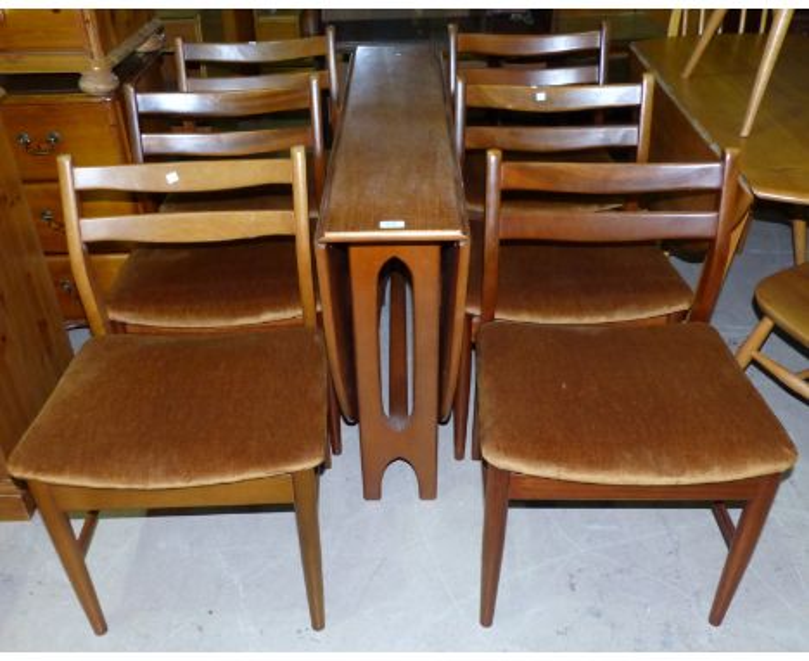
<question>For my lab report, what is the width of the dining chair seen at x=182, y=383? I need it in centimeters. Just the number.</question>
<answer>43</answer>
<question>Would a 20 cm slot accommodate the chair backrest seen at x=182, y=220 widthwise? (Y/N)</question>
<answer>N.</answer>
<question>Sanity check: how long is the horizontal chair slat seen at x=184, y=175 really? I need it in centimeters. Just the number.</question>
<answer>39</answer>
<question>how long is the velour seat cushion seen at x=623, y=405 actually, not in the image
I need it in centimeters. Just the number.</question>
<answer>52</answer>
